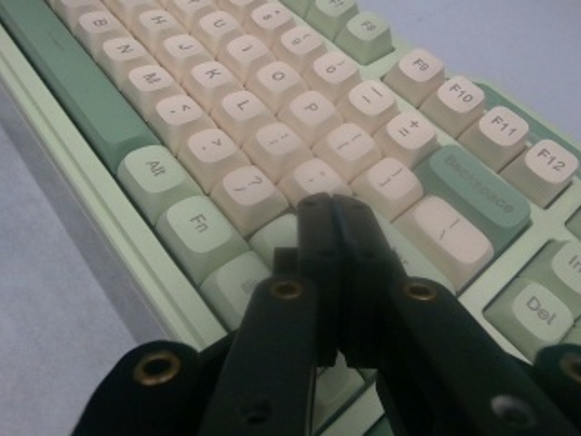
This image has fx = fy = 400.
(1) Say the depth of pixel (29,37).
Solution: 14.2 centimetres
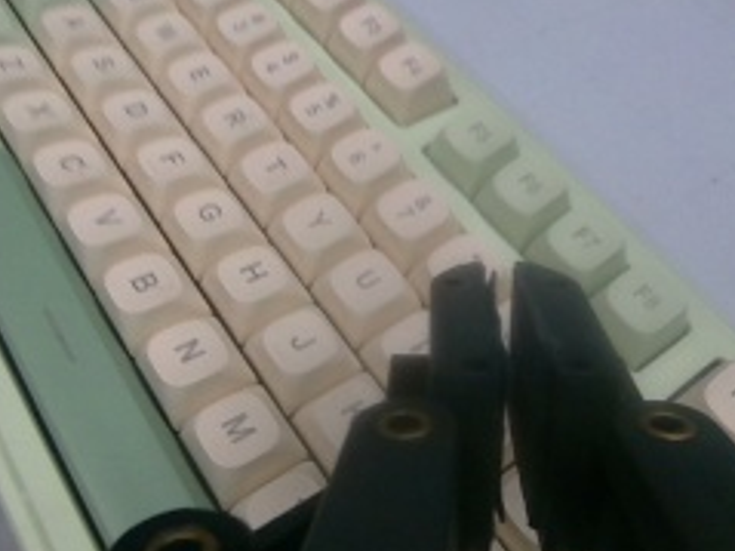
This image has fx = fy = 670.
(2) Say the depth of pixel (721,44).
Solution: 26.5 centimetres
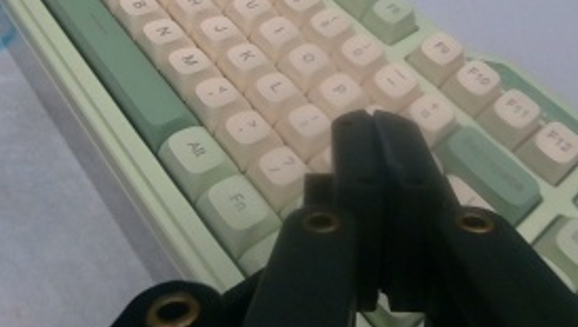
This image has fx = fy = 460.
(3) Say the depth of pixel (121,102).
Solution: 16.7 centimetres
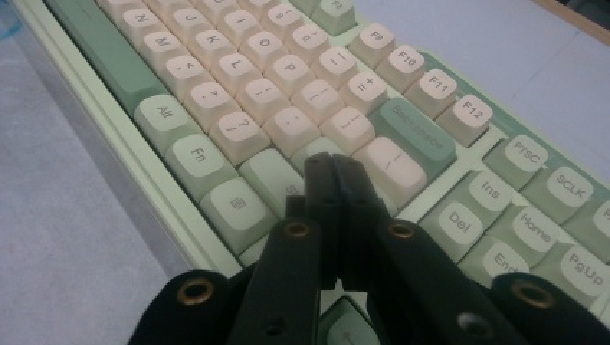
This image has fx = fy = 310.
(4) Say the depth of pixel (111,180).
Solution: 12.8 centimetres
